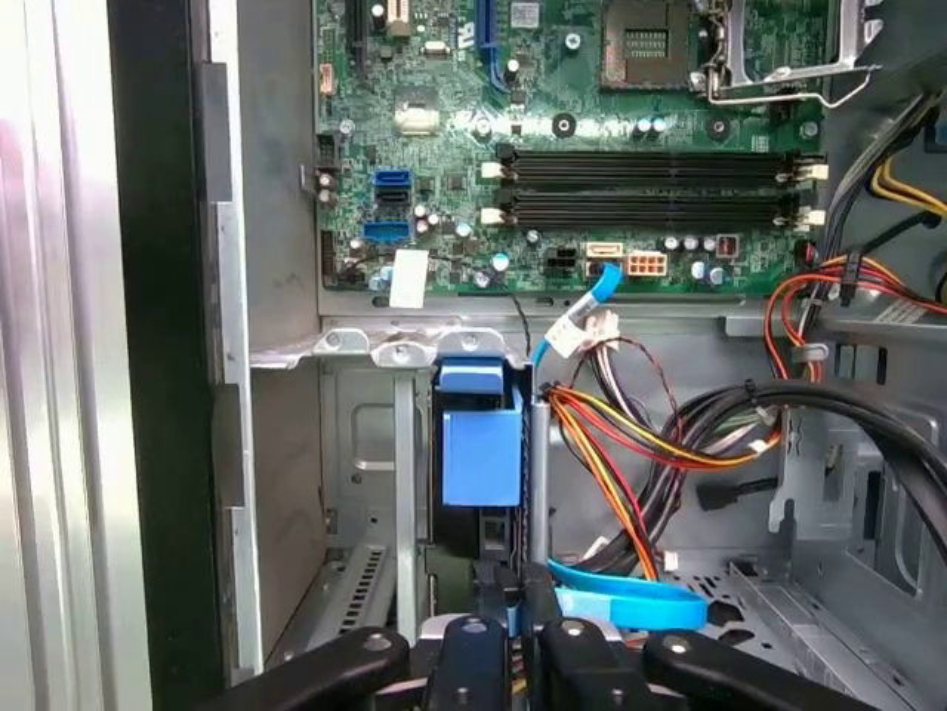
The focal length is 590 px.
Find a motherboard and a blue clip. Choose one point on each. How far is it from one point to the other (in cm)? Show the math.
Motherboard: at (534, 141), depth ≈ 28.3 cm
Blue clip: at (629, 593), depth ≈ 19.8 cm
Difference across the image ≈ 18.7 cm
Depth difference = 28.3 − 19.8 = 8.5 cm
Total distance = √(difference across the image² + depth difference²) = √(18.7² + 8.5²) = 20.5 cm
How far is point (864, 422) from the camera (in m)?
0.222
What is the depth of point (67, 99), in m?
0.301
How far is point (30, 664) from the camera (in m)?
0.338
